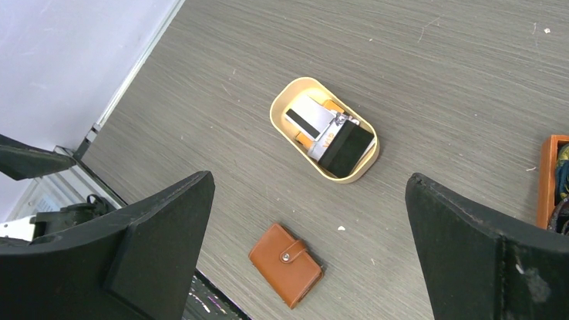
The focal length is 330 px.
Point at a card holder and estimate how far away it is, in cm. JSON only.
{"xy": [280, 257], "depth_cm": 49.1}
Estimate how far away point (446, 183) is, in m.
0.472
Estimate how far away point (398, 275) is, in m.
0.458
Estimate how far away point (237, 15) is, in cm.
70.7
